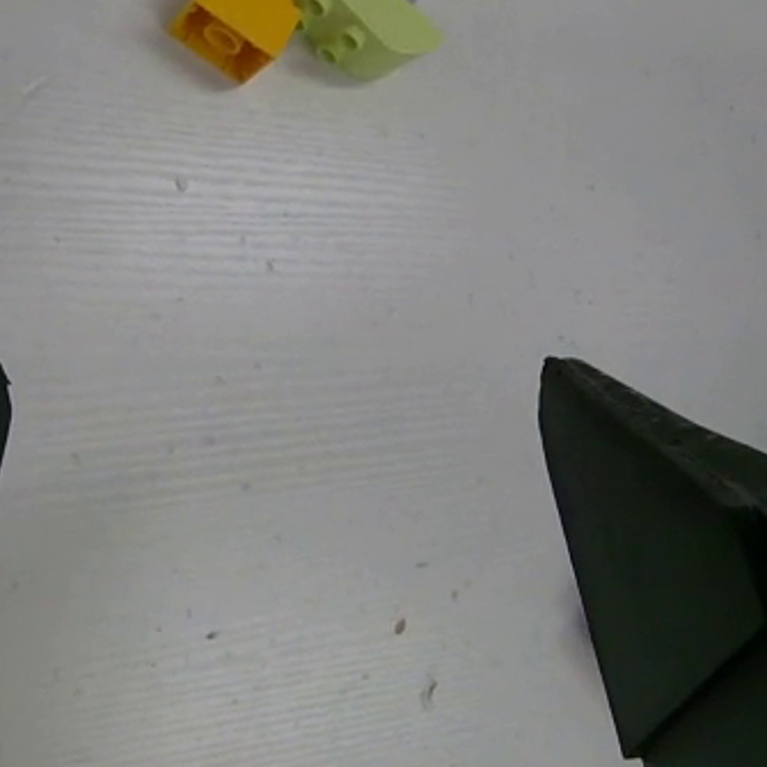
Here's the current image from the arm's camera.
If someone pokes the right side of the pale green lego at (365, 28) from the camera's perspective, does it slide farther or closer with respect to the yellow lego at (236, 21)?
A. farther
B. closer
B.
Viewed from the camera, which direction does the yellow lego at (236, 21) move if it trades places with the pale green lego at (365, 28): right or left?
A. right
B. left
A.
